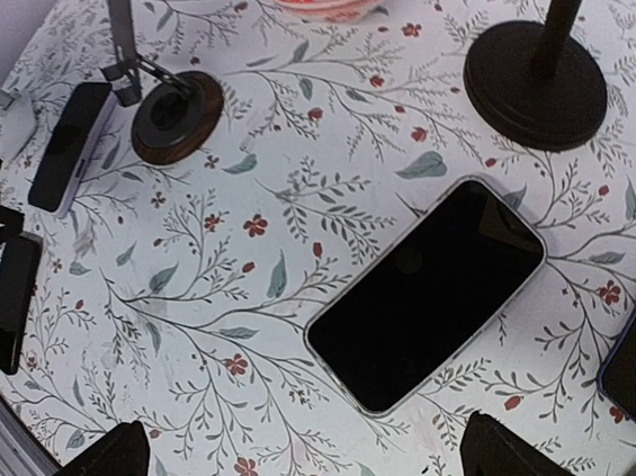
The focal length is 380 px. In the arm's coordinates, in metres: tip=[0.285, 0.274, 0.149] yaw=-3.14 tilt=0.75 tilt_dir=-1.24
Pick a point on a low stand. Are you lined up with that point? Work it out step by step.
Low stand: pixel (534, 82)
Going straight down, the gripper lands at: (366, 393)
Error right in the image ≈ 0.136 m
Error up in the image ≈ 0.192 m
Image right, in the arm's axes = (cos(yaw), sin(yaw)) = (cos(-3.14), sin(-3.14)) = (-1.000, -0.002)
Image up, in the arm's axes = (-sin(yaw), cos(yaw)) = (0.002, -1.000)
Move = error right × image right + error up × image up = 0.136 × (-1.000, -0.002) + 0.192 × (0.002, -1.000) = (-0.136, -0.192) m
Target = tip + move = (0.285, 0.274) + (-0.136, -0.192) = (0.149, 0.082) m
Length of the move = √((-0.136)² + (-0.192)²) = 0.235 m
Lined up (within 0.02 m)? 0.235 ≥ 0.02, so no
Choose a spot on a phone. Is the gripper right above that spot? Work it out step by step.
Phone: pixel (448, 277)
Going straight down, the gripper lands at: (366, 393)
Error right in the image ≈ 0.052 m
Error up in the image ≈ 0.065 m
Image right, in the arm's axes = (cos(yaw), sin(yaw)) = (cos(-3.14), sin(-3.14)) = (-1.000, -0.002)
Image up, in the arm's axes = (-sin(yaw), cos(yaw)) = (0.002, -1.000)
Move = error right × image right + error up × image up = 0.052 × (-1.000, -0.002) + 0.065 × (0.002, -1.000) = (-0.052, -0.065) m
Target = tip + move = (0.285, 0.274) + (-0.052, -0.065) = (0.233, 0.209) m
Length of the move = √((-0.052)² + (-0.065)²) = 0.083 m
Lined up (within 0.02 m)? 0.083 ≥ 0.02, so no
